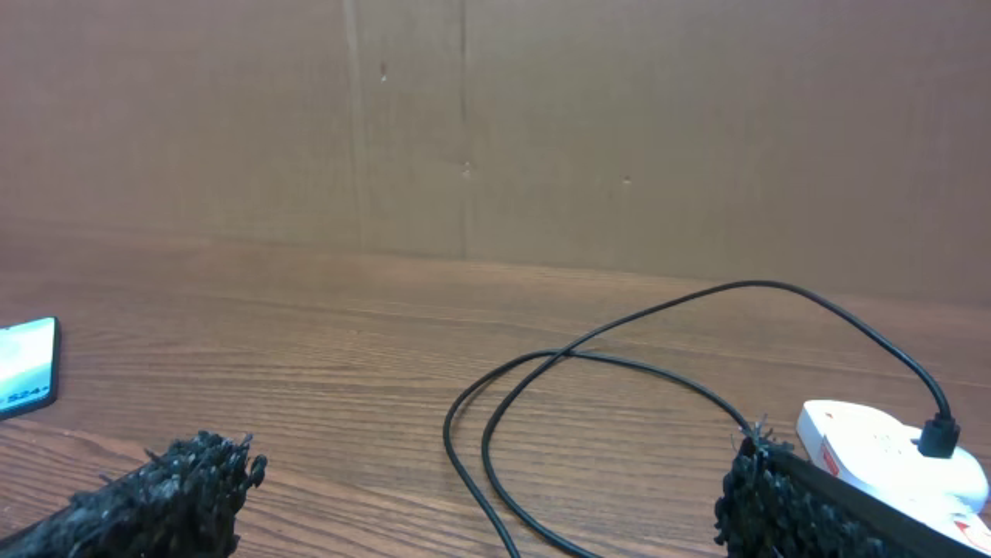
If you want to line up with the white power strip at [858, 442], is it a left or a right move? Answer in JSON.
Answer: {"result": "right"}
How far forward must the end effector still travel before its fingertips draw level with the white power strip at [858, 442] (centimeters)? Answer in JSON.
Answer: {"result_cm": 15.2}
